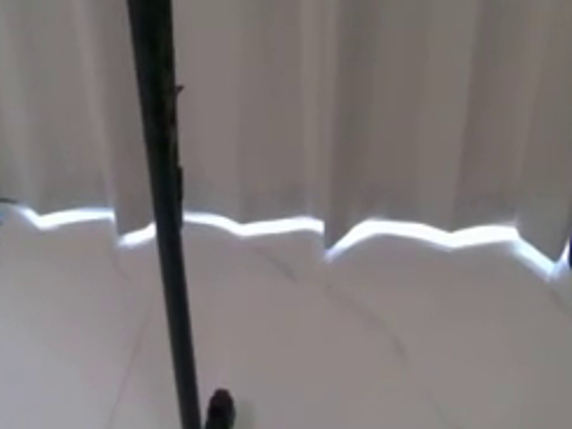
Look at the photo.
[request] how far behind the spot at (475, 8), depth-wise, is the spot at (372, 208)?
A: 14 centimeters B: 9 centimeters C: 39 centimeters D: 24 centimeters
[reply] D
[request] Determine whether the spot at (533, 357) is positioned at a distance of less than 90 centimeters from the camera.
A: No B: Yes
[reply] A
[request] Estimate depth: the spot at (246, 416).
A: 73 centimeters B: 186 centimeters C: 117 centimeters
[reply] C
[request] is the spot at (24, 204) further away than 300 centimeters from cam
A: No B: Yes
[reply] A
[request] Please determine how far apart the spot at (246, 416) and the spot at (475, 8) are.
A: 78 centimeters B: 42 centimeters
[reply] A
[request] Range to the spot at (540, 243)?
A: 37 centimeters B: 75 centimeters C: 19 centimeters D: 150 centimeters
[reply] D
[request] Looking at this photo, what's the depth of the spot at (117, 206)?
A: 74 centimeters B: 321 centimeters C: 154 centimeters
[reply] C
